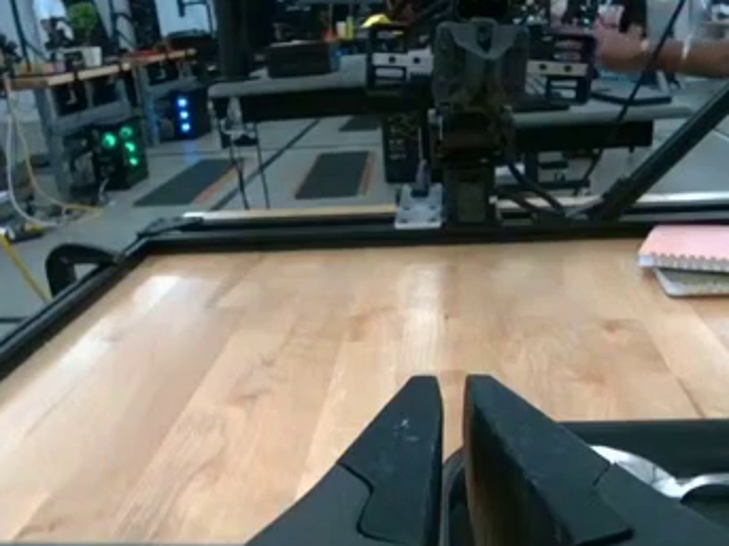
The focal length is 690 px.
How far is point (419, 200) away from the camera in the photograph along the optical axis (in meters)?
0.83

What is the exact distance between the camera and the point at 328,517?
63 millimetres

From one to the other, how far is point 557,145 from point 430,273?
1.800 ft

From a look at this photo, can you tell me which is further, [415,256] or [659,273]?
[415,256]

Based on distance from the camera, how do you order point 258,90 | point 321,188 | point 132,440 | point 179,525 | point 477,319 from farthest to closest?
point 321,188 → point 258,90 → point 477,319 → point 132,440 → point 179,525

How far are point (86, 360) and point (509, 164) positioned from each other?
46.9 cm

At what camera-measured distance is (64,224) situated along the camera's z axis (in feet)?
13.82

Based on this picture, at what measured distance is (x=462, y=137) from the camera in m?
0.71

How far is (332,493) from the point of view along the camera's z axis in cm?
6.8

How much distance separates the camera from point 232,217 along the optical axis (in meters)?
0.86

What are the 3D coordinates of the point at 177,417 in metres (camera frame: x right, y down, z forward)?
(-0.123, 0.096, 0.456)

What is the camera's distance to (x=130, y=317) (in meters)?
0.62

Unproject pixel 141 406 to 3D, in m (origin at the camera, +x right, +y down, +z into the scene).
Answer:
(-0.152, 0.092, 0.472)

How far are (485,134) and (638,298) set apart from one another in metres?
0.23

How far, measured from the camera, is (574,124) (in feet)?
3.59

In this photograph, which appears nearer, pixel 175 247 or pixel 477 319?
pixel 477 319

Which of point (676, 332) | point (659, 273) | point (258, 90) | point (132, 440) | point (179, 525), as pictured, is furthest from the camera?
point (258, 90)

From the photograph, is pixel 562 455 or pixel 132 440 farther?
pixel 132 440

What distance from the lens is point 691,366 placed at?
0.46 m

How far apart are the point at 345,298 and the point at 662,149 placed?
37.6cm

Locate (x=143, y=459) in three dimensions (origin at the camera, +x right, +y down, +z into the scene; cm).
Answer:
(-13.2, 11.2, 41.0)

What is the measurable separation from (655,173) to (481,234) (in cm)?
19.5

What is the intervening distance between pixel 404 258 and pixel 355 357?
0.22 meters
